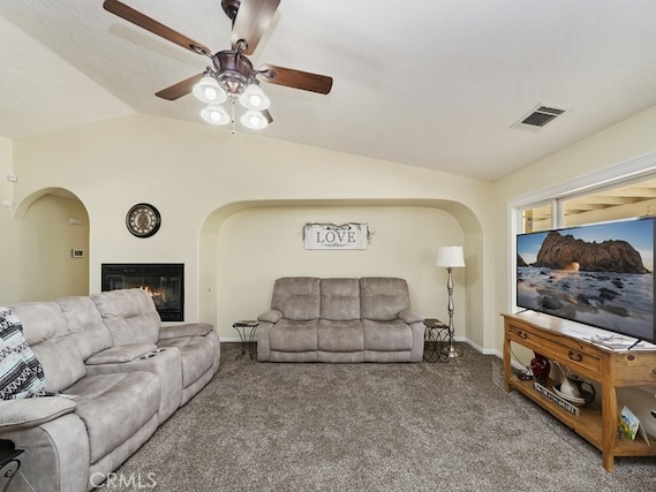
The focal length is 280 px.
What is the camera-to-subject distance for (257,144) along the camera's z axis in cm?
390

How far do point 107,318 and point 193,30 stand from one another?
248 cm

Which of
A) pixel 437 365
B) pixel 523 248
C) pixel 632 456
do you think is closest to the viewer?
pixel 632 456

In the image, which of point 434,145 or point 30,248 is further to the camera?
point 30,248

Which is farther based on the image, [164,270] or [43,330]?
[164,270]

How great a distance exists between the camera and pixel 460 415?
2270 millimetres

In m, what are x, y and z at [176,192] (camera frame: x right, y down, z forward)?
(-2.07, -0.73, 3.95)

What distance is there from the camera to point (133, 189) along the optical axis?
156 inches

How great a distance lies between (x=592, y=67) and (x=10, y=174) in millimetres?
6382

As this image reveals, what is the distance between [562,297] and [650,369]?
684 mm

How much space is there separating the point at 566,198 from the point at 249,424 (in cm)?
351

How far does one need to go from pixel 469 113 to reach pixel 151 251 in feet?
13.6

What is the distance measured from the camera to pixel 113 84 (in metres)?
3.27

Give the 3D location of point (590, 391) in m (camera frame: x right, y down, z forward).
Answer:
(2.07, 1.14, 2.11)

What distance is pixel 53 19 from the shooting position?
236 centimetres

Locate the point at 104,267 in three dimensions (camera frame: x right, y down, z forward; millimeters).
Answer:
(-3049, 301, 3961)

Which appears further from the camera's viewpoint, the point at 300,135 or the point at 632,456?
the point at 300,135

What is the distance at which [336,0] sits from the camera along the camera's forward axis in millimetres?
1545

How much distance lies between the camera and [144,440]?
6.48 feet

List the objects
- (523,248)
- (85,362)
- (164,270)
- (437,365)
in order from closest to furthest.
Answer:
(85,362)
(523,248)
(437,365)
(164,270)

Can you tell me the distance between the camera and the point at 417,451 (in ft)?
6.14

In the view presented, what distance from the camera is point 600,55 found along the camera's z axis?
1.46 meters

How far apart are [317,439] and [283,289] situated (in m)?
2.28
